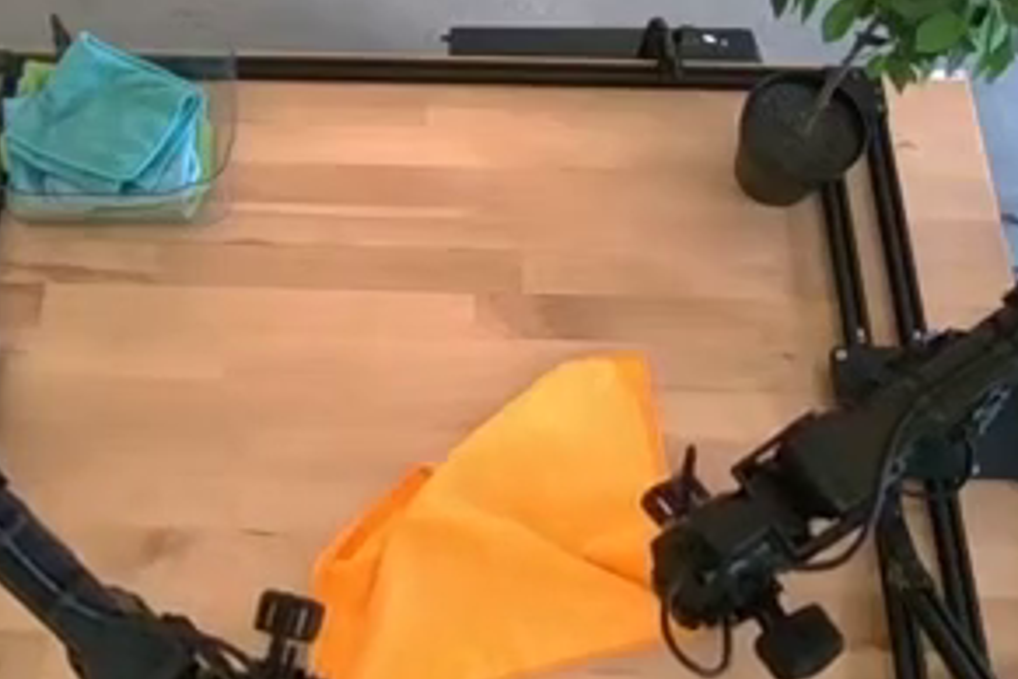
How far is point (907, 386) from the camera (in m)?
0.737
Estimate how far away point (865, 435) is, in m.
0.756
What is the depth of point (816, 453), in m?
0.775
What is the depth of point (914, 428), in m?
0.737
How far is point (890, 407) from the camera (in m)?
0.746
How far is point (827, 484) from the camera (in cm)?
77.2
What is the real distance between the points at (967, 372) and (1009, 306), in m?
0.051
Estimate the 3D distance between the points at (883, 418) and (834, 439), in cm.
3.6
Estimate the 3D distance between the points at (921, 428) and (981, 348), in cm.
6.7
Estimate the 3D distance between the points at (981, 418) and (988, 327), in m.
0.250
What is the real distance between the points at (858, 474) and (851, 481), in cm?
0.7
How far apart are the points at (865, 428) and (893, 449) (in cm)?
2.2
